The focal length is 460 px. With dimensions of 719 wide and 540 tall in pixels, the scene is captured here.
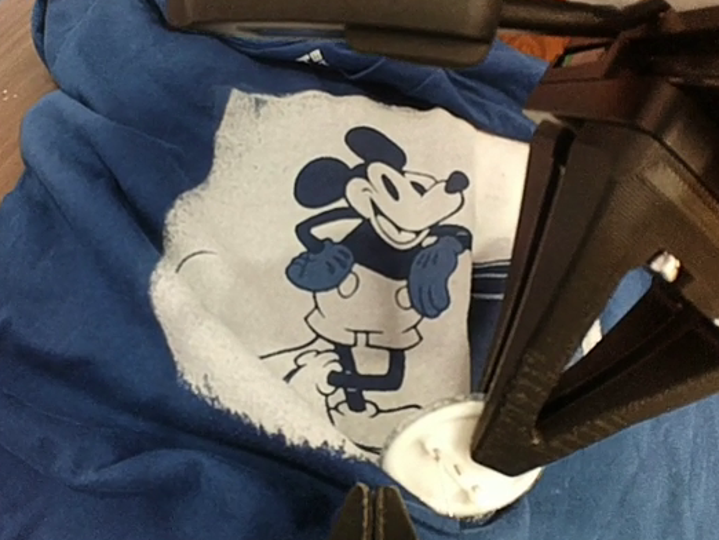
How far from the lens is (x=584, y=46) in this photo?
0.095 m

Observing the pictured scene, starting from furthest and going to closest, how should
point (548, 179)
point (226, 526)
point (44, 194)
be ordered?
1. point (44, 194)
2. point (226, 526)
3. point (548, 179)

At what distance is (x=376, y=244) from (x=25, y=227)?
0.153 metres

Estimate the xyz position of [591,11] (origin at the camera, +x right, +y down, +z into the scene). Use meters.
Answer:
(0.040, -0.044, 0.064)

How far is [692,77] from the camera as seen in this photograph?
5.3 centimetres

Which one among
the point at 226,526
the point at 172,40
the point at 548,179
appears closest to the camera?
the point at 548,179

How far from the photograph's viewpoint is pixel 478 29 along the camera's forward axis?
0.056 metres

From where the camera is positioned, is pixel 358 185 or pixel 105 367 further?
pixel 358 185

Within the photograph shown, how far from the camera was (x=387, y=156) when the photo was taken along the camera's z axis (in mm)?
199

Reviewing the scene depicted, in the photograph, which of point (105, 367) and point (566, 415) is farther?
point (105, 367)

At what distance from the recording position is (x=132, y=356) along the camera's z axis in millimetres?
144

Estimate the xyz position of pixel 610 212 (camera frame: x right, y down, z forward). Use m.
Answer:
(0.036, -0.008, 0.060)

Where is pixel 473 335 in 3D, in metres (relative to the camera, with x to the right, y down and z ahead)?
(0.042, 0.024, 0.166)

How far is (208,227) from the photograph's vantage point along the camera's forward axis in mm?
173

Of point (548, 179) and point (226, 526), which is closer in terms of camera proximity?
point (548, 179)

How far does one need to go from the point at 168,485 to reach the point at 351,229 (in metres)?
0.114

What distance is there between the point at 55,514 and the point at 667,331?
189 millimetres

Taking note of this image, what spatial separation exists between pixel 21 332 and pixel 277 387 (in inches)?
4.09

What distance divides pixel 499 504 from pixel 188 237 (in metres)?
0.140

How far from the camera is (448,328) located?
16.5 cm

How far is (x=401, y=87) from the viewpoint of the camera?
0.714 feet

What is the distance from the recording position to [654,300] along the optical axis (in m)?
0.101

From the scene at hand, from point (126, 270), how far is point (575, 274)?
0.485ft
